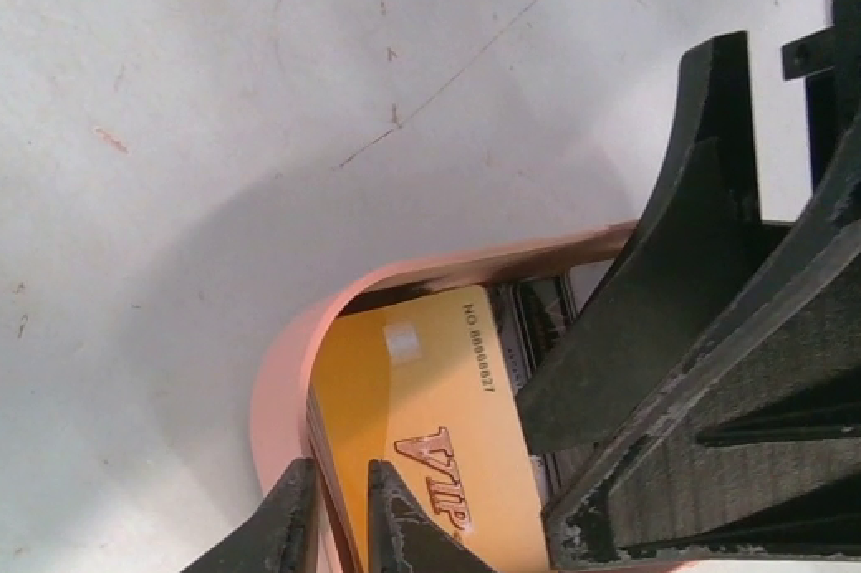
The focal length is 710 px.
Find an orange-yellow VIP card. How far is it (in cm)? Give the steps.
Location: (411, 393)
Edges: (335, 479), (520, 432)
Span in the image = sqrt((520 - 335)**2 + (479 - 432)**2) = 191 px
Physical span ~ 5.2 cm
Distance from the camera = focal length * physical span / span in the image = 710 * 5.2 / 191 = 19.3 cm
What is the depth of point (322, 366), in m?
0.18
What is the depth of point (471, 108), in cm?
23.3
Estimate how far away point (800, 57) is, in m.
0.17
